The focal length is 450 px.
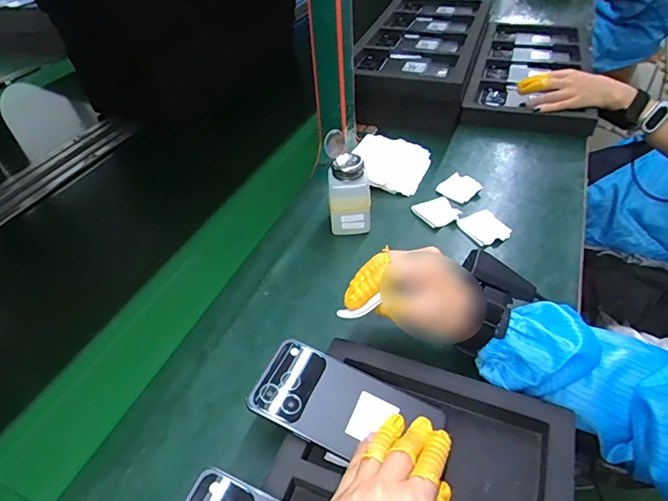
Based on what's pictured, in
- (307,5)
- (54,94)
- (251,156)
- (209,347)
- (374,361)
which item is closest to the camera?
(374,361)

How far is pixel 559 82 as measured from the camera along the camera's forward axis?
2.332 feet

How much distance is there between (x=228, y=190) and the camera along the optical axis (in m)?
0.862

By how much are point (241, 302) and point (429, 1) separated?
830mm

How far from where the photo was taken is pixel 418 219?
0.612 m

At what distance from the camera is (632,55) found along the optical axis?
1.411 meters

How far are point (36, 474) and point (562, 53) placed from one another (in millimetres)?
1066

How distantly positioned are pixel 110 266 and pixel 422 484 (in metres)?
1.169

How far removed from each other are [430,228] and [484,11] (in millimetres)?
575

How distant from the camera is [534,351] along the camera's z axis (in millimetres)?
384

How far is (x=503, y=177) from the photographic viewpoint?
2.192 feet

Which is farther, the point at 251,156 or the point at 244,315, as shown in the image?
the point at 251,156

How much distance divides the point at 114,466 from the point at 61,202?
0.984 m

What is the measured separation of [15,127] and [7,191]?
0.662 metres

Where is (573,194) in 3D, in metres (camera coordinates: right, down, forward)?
(0.334, -0.079, 0.625)

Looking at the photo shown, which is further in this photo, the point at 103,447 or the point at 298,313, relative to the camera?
the point at 298,313

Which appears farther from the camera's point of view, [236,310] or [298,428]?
[236,310]

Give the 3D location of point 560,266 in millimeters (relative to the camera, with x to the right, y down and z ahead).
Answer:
(269, 19, 531)

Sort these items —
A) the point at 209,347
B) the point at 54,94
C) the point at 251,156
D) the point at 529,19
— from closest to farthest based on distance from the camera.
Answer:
the point at 209,347 < the point at 251,156 < the point at 529,19 < the point at 54,94

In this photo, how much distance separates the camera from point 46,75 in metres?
1.262

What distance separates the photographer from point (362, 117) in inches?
31.42

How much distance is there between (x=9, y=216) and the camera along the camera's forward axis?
2.465ft

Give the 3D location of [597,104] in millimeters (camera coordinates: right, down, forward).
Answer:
(422, -233, 716)
